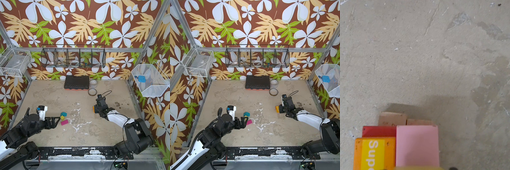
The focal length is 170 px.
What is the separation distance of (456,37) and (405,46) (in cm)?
5.7

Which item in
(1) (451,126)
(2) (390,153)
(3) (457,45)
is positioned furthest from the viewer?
(3) (457,45)

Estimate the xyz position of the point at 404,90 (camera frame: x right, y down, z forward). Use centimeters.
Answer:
(-2.1, 0.6, 17.5)

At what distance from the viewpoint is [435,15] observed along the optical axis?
0.648 feet

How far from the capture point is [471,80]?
0.181m

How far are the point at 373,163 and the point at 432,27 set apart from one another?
14.0 centimetres

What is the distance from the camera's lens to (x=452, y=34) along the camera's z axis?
19.2 centimetres

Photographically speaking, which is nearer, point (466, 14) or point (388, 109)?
point (388, 109)

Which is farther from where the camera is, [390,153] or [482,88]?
[482,88]

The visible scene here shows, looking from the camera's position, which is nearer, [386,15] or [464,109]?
[464,109]

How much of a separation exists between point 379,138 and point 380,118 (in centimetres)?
3.2

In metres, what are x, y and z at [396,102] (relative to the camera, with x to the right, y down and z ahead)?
(-0.028, 0.016, 0.172)

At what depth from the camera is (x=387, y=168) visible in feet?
0.383

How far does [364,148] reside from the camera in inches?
4.68

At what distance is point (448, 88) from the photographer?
0.582 feet

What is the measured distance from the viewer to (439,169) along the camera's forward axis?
0.095m

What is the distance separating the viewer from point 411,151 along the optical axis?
0.119 meters

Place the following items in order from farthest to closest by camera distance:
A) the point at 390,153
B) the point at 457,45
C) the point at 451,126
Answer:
the point at 457,45, the point at 451,126, the point at 390,153

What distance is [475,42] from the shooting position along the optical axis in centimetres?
19.1

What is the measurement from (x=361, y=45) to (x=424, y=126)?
113mm

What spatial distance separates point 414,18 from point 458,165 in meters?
0.149

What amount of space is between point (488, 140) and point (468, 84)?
53mm

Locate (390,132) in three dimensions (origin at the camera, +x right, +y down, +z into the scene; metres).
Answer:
(-0.027, 0.034, 0.132)
